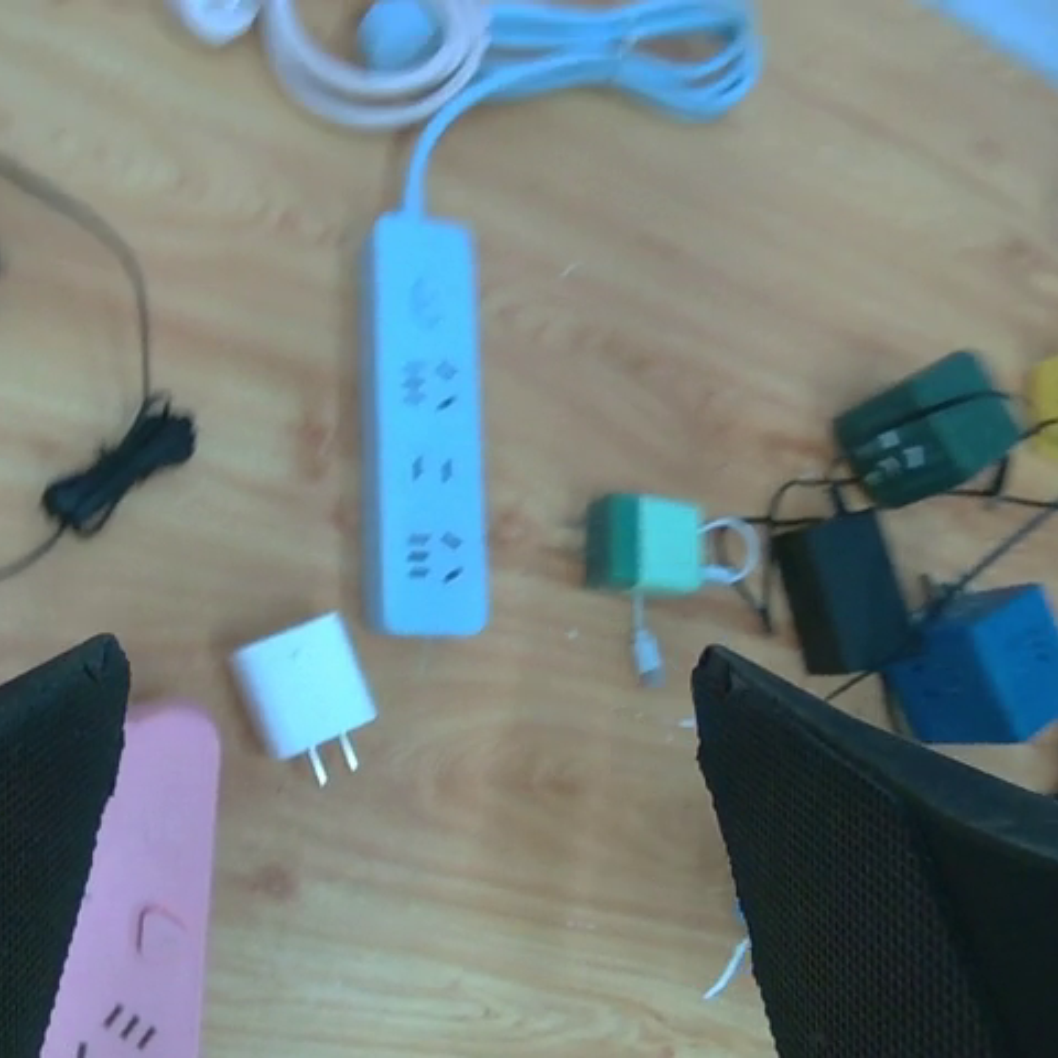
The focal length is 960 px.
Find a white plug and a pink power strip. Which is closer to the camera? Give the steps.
White plug: at (298, 666), depth ≈ 34.1 cm
Pink power strip: at (128, 997), depth ≈ 29.1 cm
Comparison: 29.1 < 34.1
Closer to the camera: pink power strip
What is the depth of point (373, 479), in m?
0.374
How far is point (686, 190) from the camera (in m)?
0.496
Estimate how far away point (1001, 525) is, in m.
0.537
